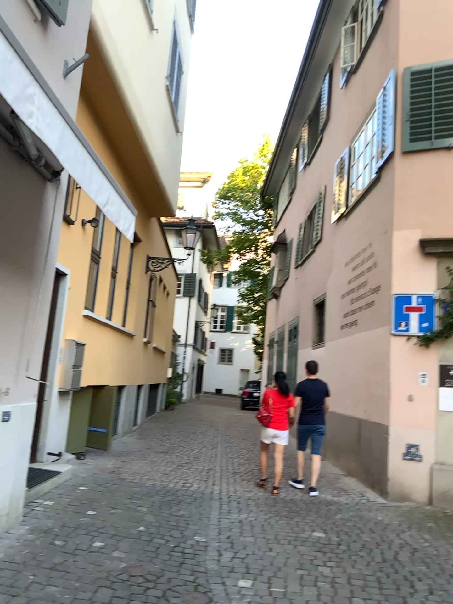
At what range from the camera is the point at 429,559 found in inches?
172

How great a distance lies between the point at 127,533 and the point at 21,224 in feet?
8.85

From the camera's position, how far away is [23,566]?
336cm

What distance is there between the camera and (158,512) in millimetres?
4906

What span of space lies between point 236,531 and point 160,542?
31.4 inches

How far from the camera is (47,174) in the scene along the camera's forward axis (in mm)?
4281

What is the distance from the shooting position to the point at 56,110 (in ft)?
8.12

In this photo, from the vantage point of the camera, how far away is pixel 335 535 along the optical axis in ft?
15.5

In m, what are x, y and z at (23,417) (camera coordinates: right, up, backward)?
(-1.68, -1.01, -4.17)

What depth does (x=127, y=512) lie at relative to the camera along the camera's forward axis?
4.78 metres

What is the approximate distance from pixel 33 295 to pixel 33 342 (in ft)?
1.31

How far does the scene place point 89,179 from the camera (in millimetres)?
3139

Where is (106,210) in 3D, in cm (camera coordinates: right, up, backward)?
(-88, 63, -369)

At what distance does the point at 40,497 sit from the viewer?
4.80m

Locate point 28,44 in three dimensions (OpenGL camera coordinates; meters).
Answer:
(-1.54, 1.96, -3.93)
